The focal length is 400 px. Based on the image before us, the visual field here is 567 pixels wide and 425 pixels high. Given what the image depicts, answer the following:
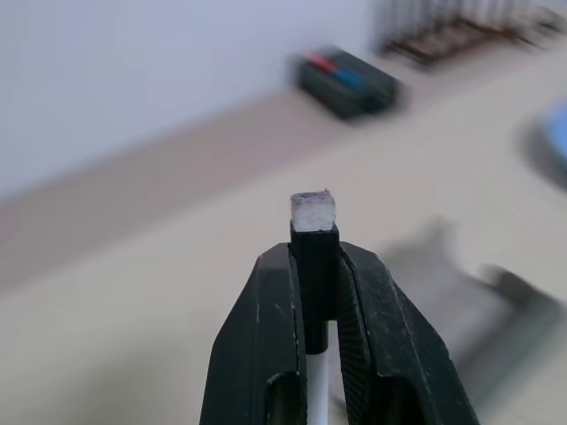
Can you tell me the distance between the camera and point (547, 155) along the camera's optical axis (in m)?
0.427

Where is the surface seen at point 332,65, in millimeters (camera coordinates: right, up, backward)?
(71, 216, -583)

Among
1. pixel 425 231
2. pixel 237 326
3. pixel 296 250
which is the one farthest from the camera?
pixel 425 231

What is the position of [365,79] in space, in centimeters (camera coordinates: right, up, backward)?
(11.0, 17.9, -53.4)

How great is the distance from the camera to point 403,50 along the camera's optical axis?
2.223ft

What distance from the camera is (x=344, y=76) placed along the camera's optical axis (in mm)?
550

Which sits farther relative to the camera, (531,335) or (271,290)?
(531,335)

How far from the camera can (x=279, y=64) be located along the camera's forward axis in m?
0.643

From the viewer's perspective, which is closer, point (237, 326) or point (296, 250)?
point (237, 326)

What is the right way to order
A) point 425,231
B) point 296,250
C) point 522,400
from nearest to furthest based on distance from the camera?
point 296,250, point 522,400, point 425,231

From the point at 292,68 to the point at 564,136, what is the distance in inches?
15.45

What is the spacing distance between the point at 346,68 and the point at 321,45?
0.407 ft

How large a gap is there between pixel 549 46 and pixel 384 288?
29.82 inches

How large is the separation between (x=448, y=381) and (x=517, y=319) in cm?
27.2

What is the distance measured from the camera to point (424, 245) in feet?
1.137

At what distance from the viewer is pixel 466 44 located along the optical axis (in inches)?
26.34

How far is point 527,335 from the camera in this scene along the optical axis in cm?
27.5

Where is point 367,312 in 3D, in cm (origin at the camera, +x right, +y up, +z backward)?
(1.5, -1.7, -6.9)

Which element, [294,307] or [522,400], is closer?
[294,307]

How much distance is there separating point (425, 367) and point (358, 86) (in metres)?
0.508

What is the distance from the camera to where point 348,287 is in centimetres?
7.8

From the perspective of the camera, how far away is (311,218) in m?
0.095

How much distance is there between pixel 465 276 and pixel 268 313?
0.293m
